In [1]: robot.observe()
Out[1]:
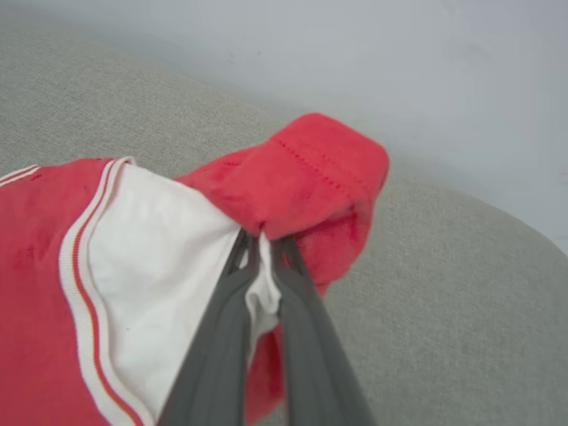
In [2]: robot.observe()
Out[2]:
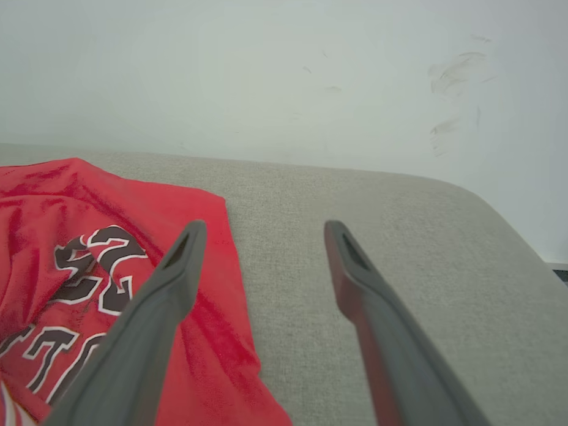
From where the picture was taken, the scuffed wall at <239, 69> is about 0.489 metres away.
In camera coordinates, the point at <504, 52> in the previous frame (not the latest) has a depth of 0.328 metres.
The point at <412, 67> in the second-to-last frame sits 0.366 metres from the camera.
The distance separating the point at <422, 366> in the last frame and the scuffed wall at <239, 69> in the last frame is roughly 0.515 metres.
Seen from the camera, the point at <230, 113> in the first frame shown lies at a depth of 0.293 metres.
